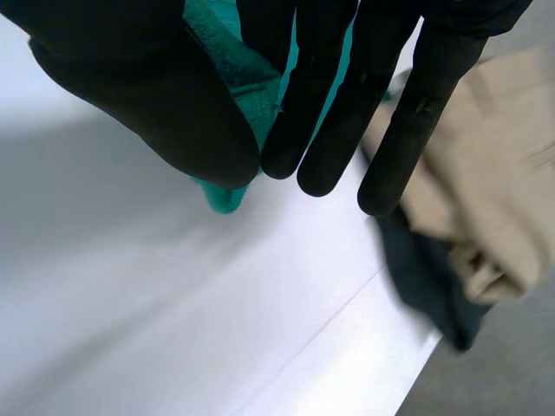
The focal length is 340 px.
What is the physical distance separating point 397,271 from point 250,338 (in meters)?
0.175

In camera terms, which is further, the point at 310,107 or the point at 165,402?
the point at 165,402

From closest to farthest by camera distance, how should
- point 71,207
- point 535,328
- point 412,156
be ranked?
point 412,156
point 71,207
point 535,328

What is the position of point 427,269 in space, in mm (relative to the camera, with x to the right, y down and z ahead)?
(147, 63, 328)

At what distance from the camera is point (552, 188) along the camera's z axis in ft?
1.012

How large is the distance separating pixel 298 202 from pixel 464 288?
17.1 centimetres

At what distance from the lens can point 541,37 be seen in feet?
1.744

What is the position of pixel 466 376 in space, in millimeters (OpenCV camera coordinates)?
(493, 442, 871)

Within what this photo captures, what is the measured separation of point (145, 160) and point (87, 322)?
0.094 meters

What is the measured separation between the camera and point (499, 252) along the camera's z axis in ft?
0.906

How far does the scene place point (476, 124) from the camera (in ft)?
0.958

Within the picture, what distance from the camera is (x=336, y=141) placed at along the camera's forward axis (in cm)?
12.5

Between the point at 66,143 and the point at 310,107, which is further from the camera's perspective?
the point at 66,143

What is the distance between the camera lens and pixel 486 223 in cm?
28.1

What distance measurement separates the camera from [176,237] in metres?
0.211

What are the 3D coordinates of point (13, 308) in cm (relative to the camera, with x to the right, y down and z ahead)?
(-12.2, 4.8, 15.8)

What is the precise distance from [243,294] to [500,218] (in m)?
0.221

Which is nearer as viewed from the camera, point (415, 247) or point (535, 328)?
point (415, 247)

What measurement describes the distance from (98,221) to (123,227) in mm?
14

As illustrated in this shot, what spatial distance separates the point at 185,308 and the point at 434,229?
22.5cm

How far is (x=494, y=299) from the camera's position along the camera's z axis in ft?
0.966

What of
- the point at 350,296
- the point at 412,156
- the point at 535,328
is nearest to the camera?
the point at 412,156

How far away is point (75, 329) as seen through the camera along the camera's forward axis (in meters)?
0.170
